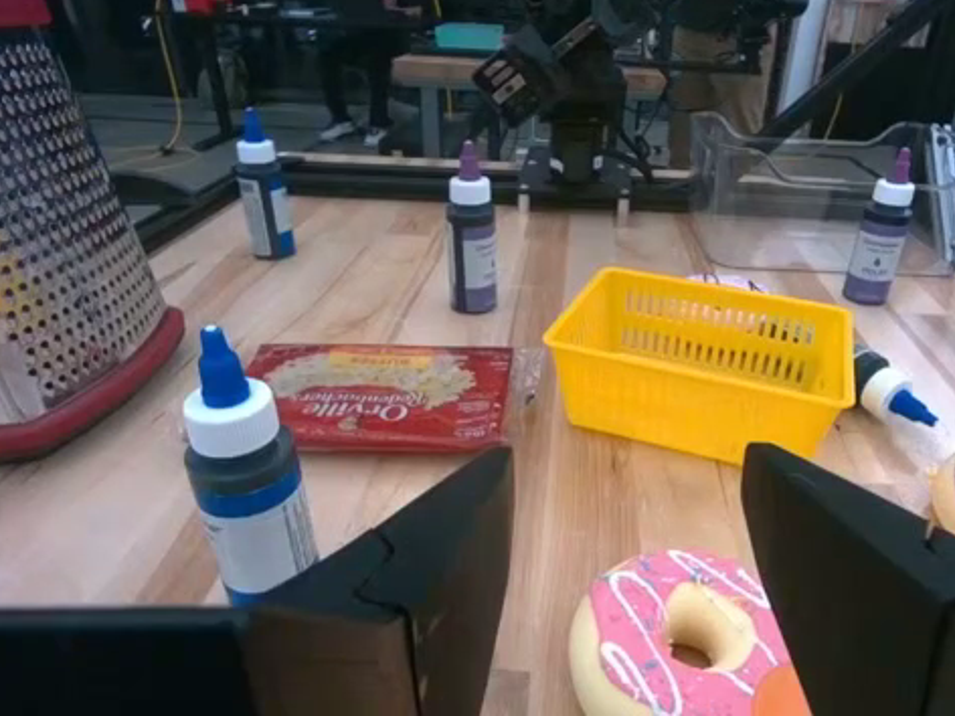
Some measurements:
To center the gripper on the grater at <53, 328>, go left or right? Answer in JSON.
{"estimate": "left"}

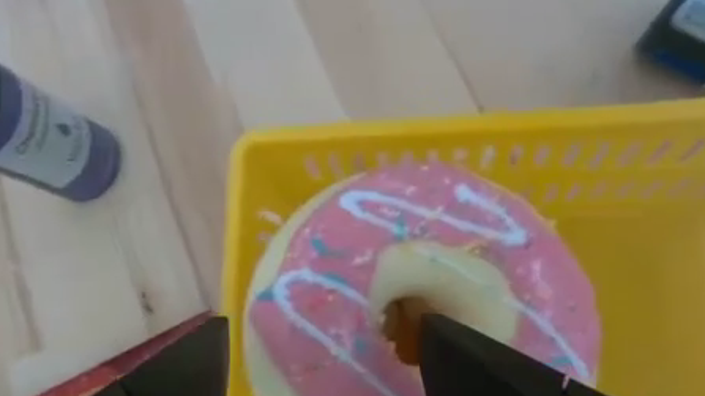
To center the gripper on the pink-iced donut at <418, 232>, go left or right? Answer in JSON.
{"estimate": "right"}

